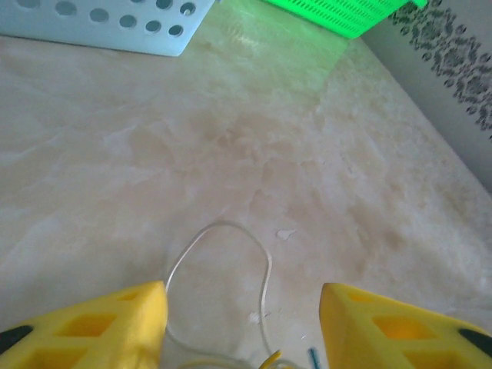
**How far would the fingers have to move in a straight line to touch the green basket near (x=349, y=18)?
Options: 8 inches | 35 inches | 16 inches**
16 inches

**Give the two-axis move, ignoring depth, that centers the gripper on the white basket near (x=159, y=27).
Options: 2 inches to the right; 3 inches up | 2 inches to the right; 3 inches down | 2 inches to the left; 3 inches up | 2 inches to the left; 3 inches down**
2 inches to the left; 3 inches up

**Looking down the gripper's axis, how far ahead of the tips is the white basket near (x=159, y=27)?
Options: 5 inches | 9 inches**
5 inches

